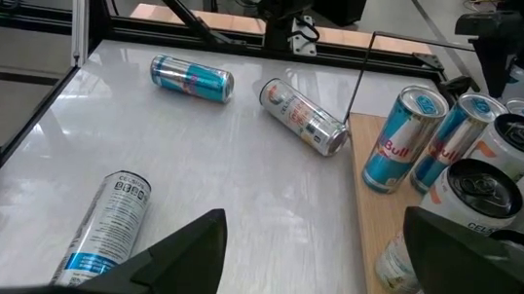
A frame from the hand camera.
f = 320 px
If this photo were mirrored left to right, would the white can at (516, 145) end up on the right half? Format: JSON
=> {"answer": "no"}
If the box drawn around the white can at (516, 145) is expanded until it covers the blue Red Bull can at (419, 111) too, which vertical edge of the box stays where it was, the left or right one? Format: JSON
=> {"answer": "right"}
